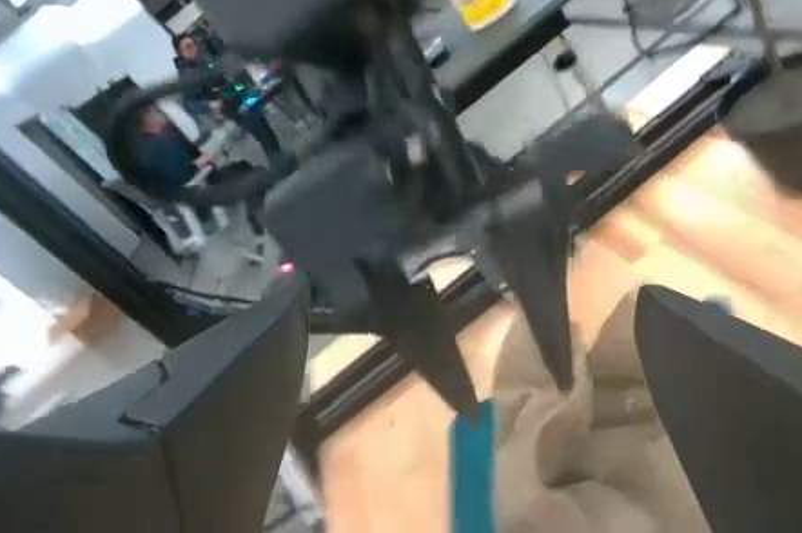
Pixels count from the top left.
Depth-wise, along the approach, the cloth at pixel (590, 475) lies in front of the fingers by 177 mm.
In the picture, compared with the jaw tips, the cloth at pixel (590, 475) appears lower.
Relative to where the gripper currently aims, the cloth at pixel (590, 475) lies 91 mm to the right and 217 mm down.
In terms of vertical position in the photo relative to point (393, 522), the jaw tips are further up.
